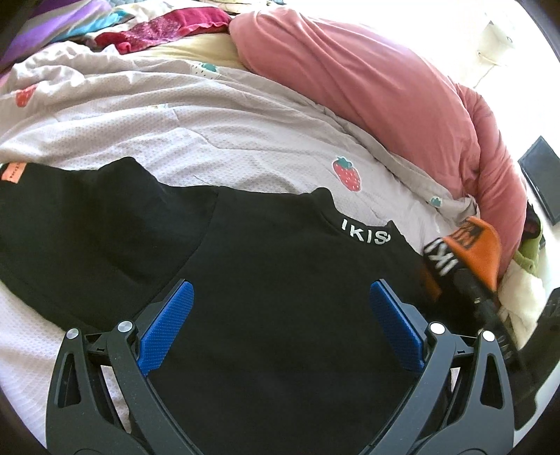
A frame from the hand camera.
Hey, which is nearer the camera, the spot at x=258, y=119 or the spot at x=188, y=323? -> the spot at x=188, y=323
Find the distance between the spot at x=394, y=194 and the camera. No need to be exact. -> about 37 centimeters
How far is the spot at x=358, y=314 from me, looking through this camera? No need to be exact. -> about 20 centimeters
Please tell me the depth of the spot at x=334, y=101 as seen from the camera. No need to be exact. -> about 38 centimeters
